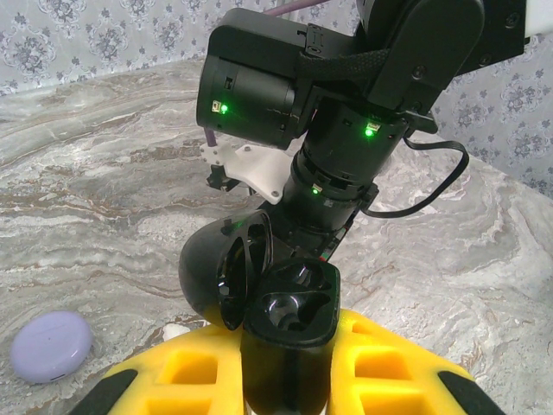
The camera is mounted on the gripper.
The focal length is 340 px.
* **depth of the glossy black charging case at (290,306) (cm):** 7.8
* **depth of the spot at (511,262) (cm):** 43.1
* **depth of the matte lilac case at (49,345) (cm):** 23.5
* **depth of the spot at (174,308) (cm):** 29.5
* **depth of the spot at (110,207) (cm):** 35.7
